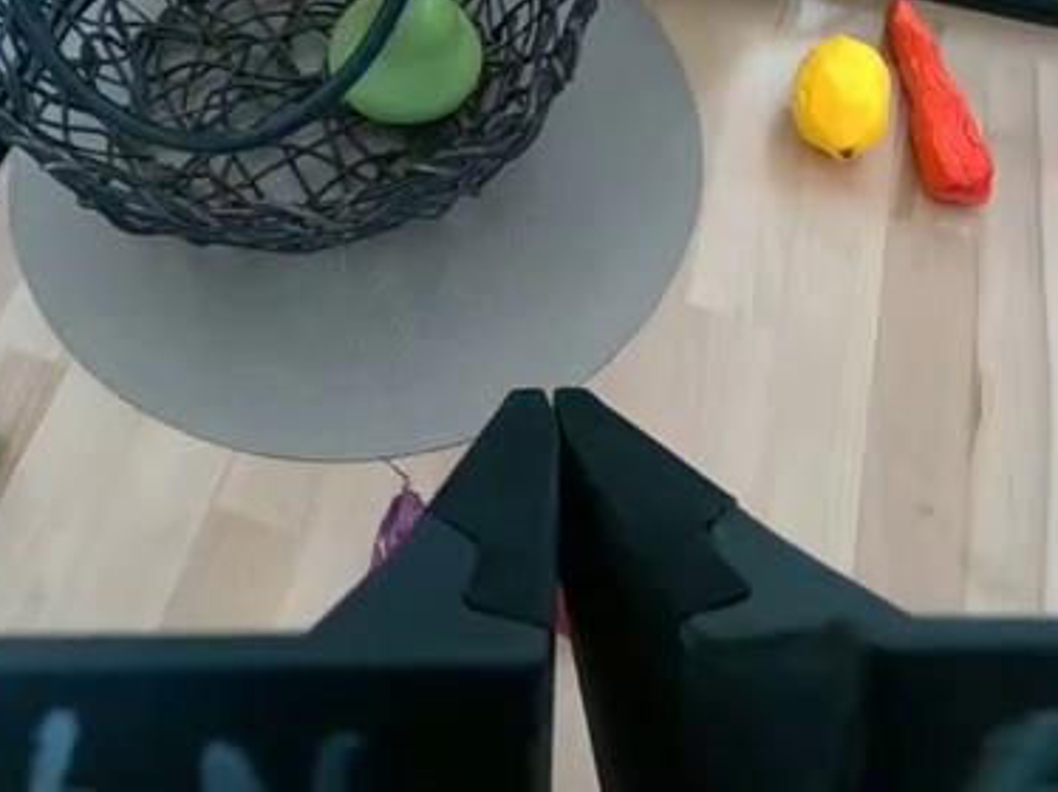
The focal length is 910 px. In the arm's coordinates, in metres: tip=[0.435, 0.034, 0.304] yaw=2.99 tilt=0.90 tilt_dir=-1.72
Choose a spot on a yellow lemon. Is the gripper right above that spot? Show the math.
Yellow lemon: at (844, 80)
Going straight down, the gripper lands at: (486, 705)
Gap right in the image ≈ 0.189 m
Gap up in the image ≈ 0.291 m
Image right, in the arm's axes = (cos(yaw), sin(yaw)) = (cos(2.99), sin(2.99)) = (-0.989, 0.151)
Image up, in the arm's axes = (-sin(yaw), cos(yaw)) = (-0.151, -0.989)
Move = gap right × image right + gap up × image up = 0.189 × (-0.989, 0.151) + 0.291 × (-0.151, -0.989) = (-0.231, -0.259) m
Goal = tip + move = (0.435, 0.034) + (-0.231, -0.259) = (0.204, -0.225) m
Distance to move = √((-0.231)² + (-0.259)²) = 0.347 m
Lined up (within 0.02 m)? 0.347 ≥ 0.02, so no
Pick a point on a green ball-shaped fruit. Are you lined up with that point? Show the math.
Green ball-shaped fruit: at (417, 83)
Going straight down, the gripper lands at: (486, 705)
Gap right in the image ≈ -0.032 m
Gap up in the image ≈ 0.268 m
Image right, in the arm's axes = (cos(yaw), sin(yaw)) = (cos(2.99), sin(2.99)) = (-0.989, 0.151)
Image up, in the arm's axes = (-sin(yaw), cos(yaw)) = (-0.151, -0.989)
Move = gap right × image right + gap up × image up = -0.032 × (-0.989, 0.151) + 0.268 × (-0.151, -0.989) = (-0.009, -0.270) m
Goal = tip + move = (0.435, 0.034) + (-0.009, -0.270) = (0.426, -0.236) m
Distance to move = √((-0.009)² + (-0.270)²) = 0.270 m
Lined up (within 0.02 m)? 0.270 ≥ 0.02, so no
